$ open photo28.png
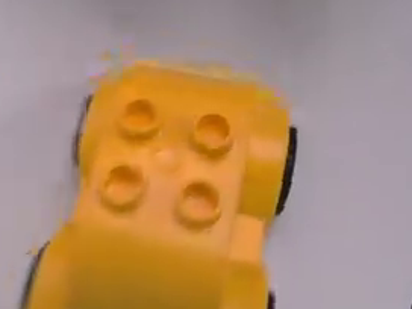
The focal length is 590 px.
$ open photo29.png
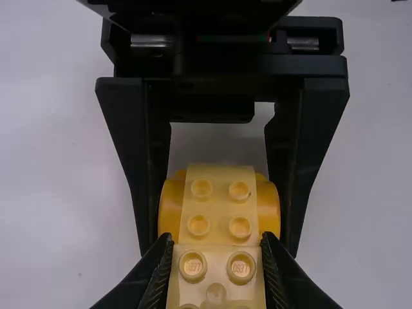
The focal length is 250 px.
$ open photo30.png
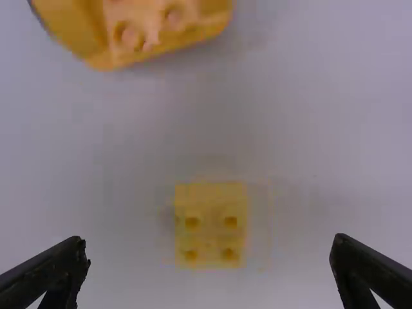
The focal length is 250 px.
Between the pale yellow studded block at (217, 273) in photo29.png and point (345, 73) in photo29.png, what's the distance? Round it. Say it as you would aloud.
Three inches.
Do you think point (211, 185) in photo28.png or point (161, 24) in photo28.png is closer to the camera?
Point (211, 185) in photo28.png.
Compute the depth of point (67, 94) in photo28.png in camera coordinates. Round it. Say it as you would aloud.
Eight inches.
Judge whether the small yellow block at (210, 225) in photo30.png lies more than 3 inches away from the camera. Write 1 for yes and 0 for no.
1
